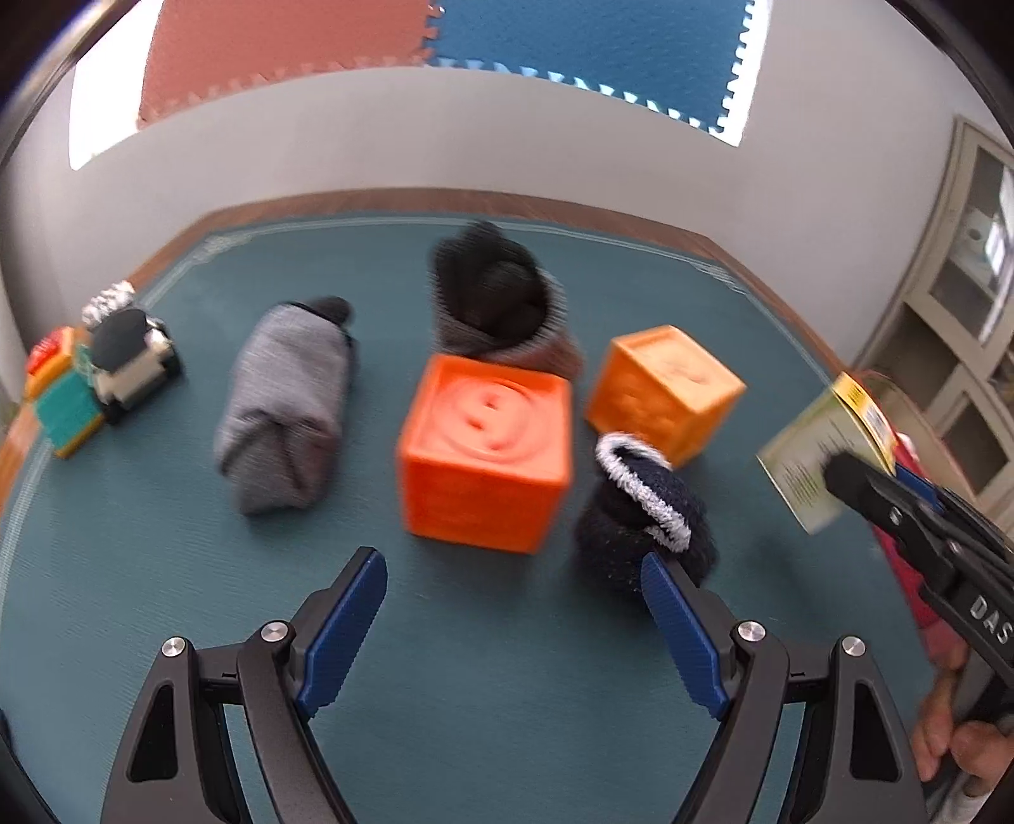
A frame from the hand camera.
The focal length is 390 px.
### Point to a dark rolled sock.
(x=640, y=514)

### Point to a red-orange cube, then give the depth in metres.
(x=488, y=450), 0.125 meters

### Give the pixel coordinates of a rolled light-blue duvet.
I can't see the rolled light-blue duvet here.

